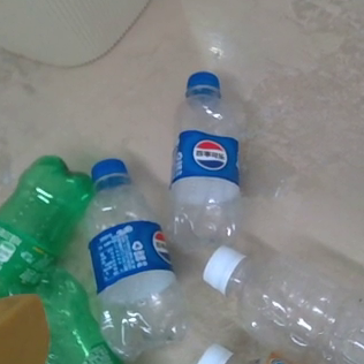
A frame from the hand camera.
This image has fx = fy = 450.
Find the distance between point [45, 328] and point [20, 190]. I need it in centimetres.
Answer:
30 cm.
Check whether point [20, 190] lies at a greater depth than point [259, 272]. (Y/N)
Answer:
Y.
Estimate how far from the lens point [230, 319] is. I need it in centimetres.
Answer:
35 cm.
What's the camera's distance to point [57, 316], in centimetres?
Answer:
33 cm.
From where this photo was taken, how far away is point [246, 185], in centimetres?
Answer:
39 cm.
Which is farther from the spot the photo was taken from, point [45, 328] or point [181, 55]?
Answer:
Point [181, 55].
How far is point [259, 272] to point [230, 319], in centimetres?
Answer:
6 cm.
